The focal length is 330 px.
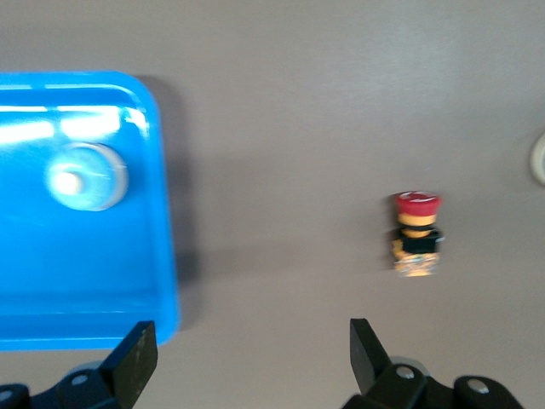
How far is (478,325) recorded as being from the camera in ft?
1.182

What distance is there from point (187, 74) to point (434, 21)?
223 millimetres

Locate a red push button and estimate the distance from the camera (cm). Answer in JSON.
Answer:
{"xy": [416, 233], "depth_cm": 30.6}

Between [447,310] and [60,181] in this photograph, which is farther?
[447,310]

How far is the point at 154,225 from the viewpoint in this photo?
29.8cm

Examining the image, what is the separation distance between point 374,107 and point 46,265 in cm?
36.4

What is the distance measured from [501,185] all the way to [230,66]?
0.936 ft

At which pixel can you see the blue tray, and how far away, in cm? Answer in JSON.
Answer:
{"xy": [51, 289], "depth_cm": 34.6}

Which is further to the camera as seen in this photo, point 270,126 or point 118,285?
point 118,285

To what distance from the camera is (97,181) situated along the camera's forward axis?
0.285 m

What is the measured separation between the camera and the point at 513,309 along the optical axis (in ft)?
1.168

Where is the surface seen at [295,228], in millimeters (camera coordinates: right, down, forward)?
(21, 23, 331)

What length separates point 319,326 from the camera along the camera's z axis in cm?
35.9

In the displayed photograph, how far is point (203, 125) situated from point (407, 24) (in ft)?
0.663

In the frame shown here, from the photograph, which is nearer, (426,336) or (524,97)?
(524,97)

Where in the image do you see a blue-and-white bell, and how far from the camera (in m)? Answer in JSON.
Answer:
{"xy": [85, 178], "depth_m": 0.280}

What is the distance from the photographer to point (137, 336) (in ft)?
0.430

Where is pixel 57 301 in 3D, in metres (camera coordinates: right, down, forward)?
(-0.233, 0.102, 0.350)

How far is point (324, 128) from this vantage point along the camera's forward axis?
30.8cm

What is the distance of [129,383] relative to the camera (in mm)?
122
